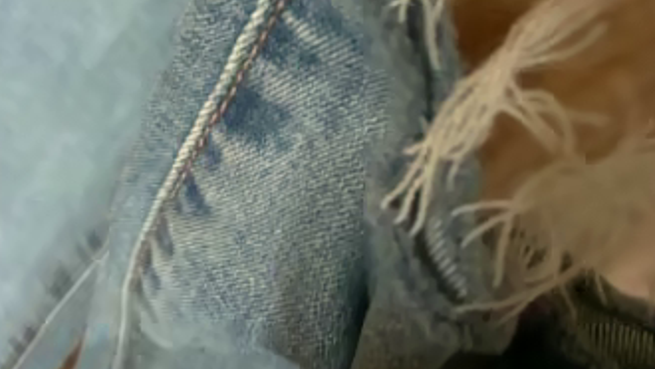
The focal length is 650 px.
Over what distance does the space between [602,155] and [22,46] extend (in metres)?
0.216

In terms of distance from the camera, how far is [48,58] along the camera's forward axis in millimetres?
254

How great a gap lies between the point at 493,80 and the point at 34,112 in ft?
0.604

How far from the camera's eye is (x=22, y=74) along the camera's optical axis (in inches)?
10.24

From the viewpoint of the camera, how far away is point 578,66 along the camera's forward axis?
0.183 meters

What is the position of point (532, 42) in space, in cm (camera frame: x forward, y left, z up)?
(18.6, -6.1, 4.2)

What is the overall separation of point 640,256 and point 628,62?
6.1 cm

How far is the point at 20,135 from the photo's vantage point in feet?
0.894

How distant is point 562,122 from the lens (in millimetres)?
191

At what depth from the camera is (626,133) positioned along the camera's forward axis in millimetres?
183

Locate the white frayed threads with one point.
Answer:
(487, 94)

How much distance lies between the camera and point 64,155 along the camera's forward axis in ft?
0.884

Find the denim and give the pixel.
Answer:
(243,213)

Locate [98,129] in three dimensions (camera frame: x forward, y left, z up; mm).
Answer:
(259, 90, 22)

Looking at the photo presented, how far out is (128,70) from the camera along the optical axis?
0.244m
